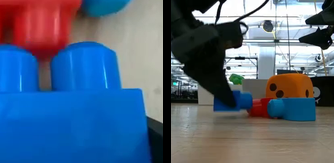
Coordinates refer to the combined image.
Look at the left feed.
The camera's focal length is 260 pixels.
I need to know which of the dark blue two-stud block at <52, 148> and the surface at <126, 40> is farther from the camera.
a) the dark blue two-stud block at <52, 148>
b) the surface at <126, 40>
b) the surface at <126, 40>
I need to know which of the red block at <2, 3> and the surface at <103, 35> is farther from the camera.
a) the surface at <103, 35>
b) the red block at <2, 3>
a) the surface at <103, 35>
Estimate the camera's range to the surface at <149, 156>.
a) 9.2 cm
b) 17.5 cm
a) 9.2 cm
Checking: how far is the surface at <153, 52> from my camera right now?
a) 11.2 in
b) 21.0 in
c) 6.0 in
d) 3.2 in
c) 6.0 in
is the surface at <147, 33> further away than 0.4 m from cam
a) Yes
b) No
b) No
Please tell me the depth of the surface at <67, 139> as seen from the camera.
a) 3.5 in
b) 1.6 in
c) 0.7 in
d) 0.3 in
a) 3.5 in
